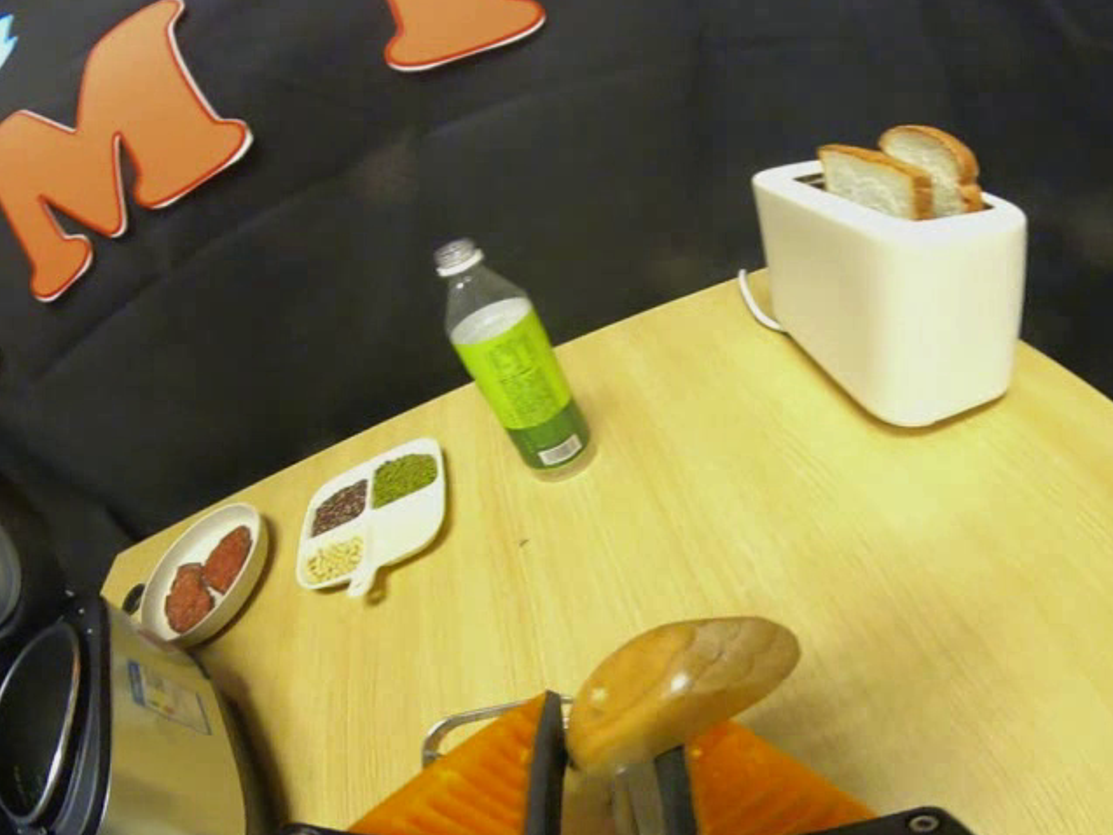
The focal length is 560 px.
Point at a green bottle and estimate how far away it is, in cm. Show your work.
Location: (518, 369)
Edge pixels: (471, 373), (548, 334)
Size in pixels = sqrt((548 - 471)^2 + (373 - 334)^2) = 86 px
Actual size: about 6.3 cm
Distance from the camera = focal length * actual size / size in pixels = 560 * 6.3 / 86 = 41.0 cm
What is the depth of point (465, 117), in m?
0.47
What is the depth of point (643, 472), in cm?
43.2
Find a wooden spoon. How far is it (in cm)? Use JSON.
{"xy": [684, 687], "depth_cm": 10.8}
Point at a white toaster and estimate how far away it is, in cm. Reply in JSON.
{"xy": [893, 289], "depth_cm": 27.6}
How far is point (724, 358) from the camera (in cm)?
51.1
